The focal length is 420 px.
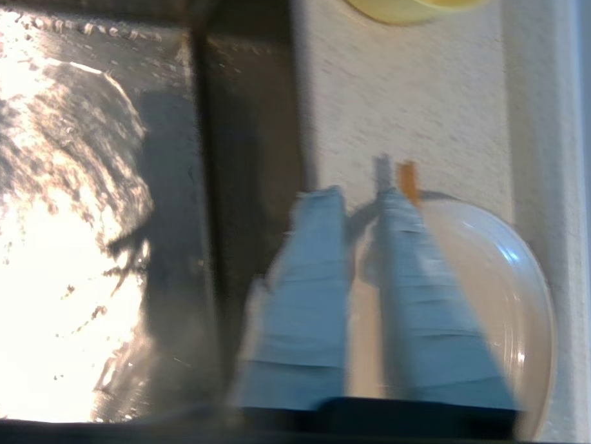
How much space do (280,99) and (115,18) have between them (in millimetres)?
225

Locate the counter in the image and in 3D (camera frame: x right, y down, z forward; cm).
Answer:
(406, 100), at (7.1, -7.7, 25.9)

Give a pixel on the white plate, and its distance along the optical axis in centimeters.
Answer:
(484, 293), 26.7 centimeters

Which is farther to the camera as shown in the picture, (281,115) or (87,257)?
(87,257)

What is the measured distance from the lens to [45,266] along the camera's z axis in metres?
0.378

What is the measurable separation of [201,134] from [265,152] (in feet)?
0.508

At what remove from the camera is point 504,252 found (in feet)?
0.868

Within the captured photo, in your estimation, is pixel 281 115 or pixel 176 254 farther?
pixel 176 254

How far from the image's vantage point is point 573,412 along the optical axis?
0.285 metres

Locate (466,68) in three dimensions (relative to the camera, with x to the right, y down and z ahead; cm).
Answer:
(11.7, -10.5, 27.7)

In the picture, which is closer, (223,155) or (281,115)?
(281,115)

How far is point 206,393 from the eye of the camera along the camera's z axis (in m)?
0.426

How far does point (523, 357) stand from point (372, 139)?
0.180 meters

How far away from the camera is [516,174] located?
289 mm

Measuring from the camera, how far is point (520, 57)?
0.927 ft

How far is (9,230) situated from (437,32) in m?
0.378

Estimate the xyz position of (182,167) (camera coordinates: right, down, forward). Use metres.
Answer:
(-0.113, -0.055, 0.425)

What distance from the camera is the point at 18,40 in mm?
372

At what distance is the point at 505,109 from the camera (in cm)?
28.9
